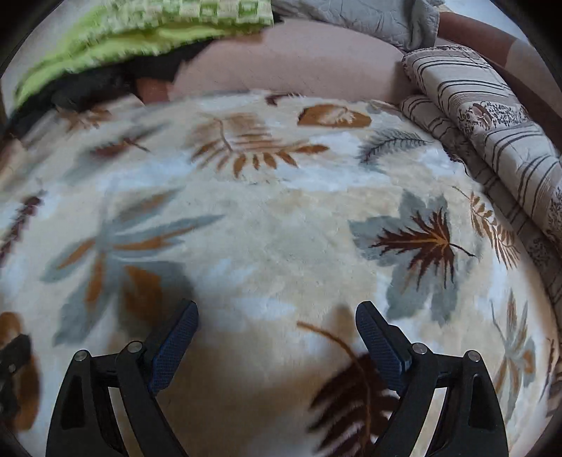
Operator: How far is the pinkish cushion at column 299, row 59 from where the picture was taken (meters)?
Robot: The depth is 0.333 metres.
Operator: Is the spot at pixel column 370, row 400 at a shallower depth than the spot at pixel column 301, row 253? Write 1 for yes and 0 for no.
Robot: 1
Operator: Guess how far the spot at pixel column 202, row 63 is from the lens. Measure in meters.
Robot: Around 0.306 metres.
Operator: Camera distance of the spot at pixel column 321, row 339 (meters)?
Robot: Roughly 0.108 metres from the viewpoint.
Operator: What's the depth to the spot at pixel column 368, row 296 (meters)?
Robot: It's roughly 0.127 metres from the lens.
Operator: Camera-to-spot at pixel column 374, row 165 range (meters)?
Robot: Close to 0.215 metres.
